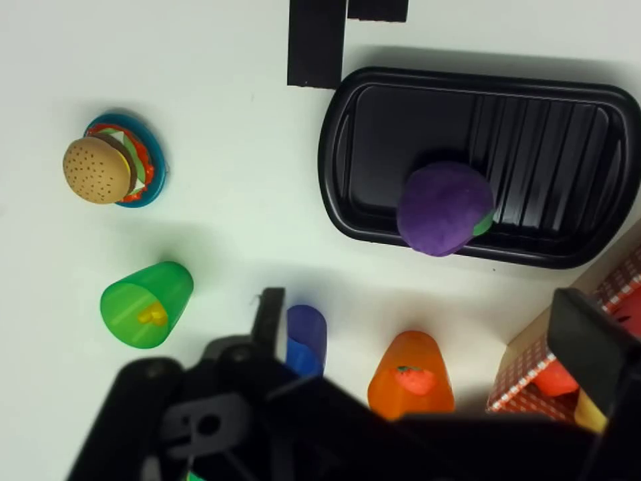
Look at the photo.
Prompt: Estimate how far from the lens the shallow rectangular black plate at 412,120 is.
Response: 17.1 in

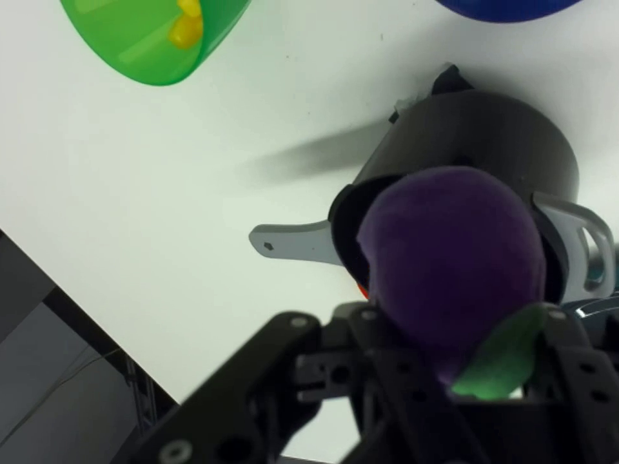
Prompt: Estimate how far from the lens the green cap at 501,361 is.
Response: 4.7 in

